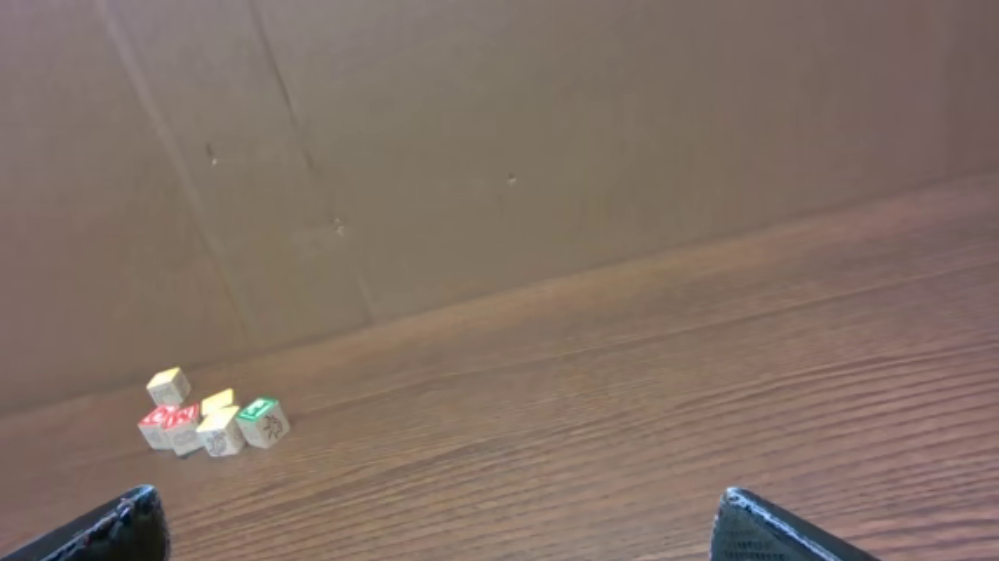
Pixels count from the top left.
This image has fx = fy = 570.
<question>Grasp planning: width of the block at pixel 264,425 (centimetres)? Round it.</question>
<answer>4 cm.</answer>
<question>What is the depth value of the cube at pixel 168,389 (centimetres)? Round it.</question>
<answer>61 cm.</answer>
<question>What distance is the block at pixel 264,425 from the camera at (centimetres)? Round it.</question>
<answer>48 cm.</answer>
